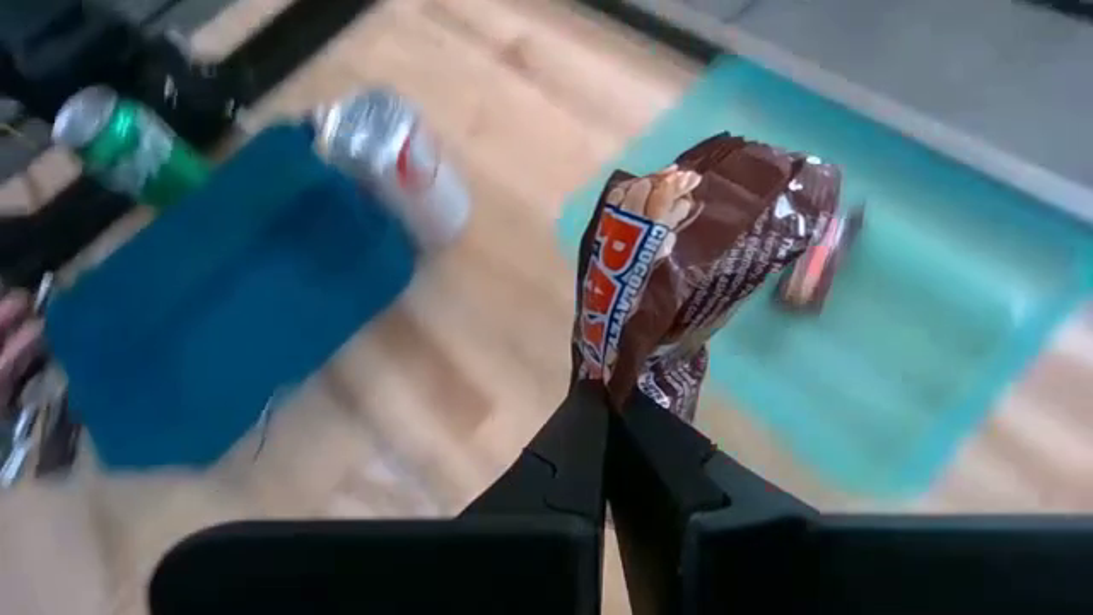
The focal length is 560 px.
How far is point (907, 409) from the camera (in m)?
0.332
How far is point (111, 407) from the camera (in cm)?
40.0
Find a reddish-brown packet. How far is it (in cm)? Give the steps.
Position in the image: (701, 228)
Edges: (596, 378), (758, 143)
Size in pixels = sqrt((758 - 596)^2 + (378 - 143)^2) = 285 px
Real size: about 5.3 cm
Distance from the camera = focal length * real size / size in pixels = 560 * 5.3 / 285 = 10.4 cm
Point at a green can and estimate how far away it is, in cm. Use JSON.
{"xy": [142, 161], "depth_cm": 45.8}
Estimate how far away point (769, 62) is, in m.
0.430
